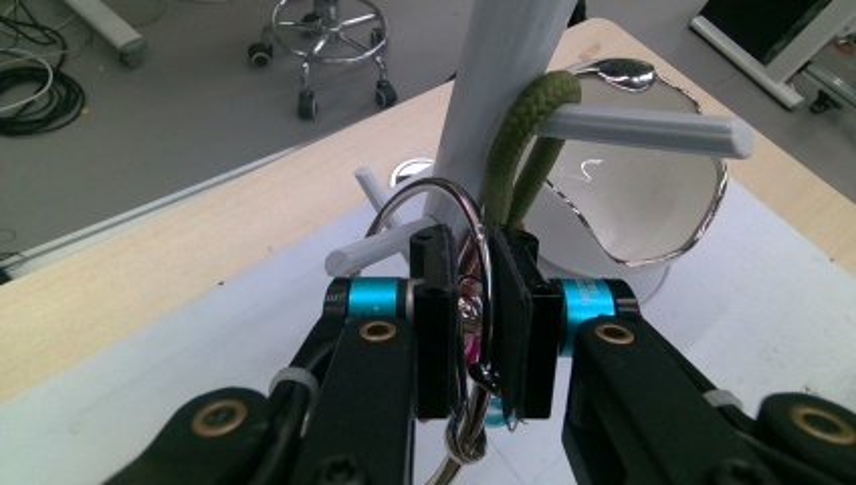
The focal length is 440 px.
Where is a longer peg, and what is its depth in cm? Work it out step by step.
Location: (645, 128)
Edges: (547, 117), (752, 140)
Size in the image = sqrt((752 - 547)**2 + (140 - 117)**2) = 206 px
Actual size ~ 4.0 cm
Depth = focal length * actual size / size in the image = 440 * 4.0 / 206 = 8.5 cm
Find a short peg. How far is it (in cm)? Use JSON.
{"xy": [378, 251], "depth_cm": 10.3}
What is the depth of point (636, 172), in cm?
29.6
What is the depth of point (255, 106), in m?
1.160
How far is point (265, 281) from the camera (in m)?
0.275
